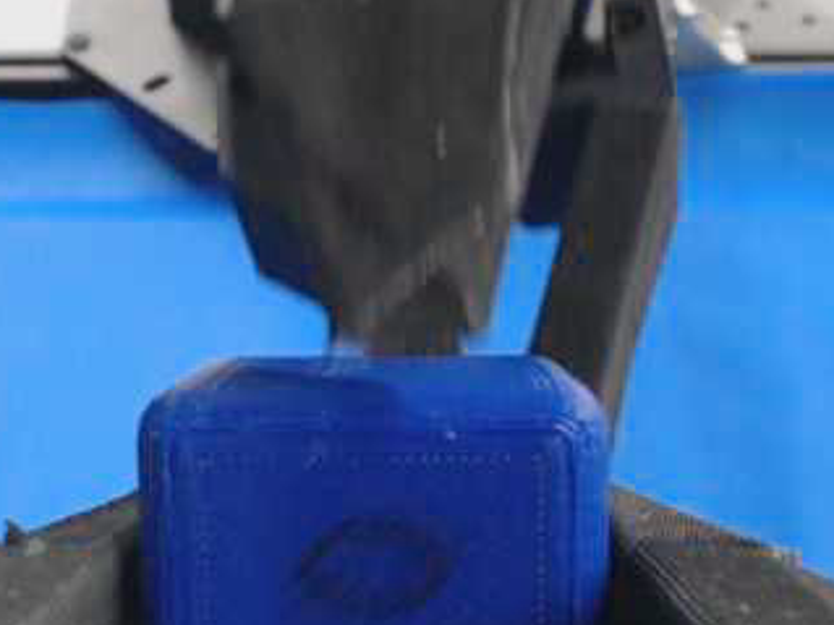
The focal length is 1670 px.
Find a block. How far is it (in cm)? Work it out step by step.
Position in the image: (372, 605)
Edge pixels: (142, 606), (602, 606)
Size in the image = 602 - 142 = 460 px
Actual size ≈ 3.6 cm
Depth = focal length × actual size / size in the image = 1670 × 3.6 / 460 = 13.1 cm
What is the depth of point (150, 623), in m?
0.13
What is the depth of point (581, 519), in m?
0.13
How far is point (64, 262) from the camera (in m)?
0.57
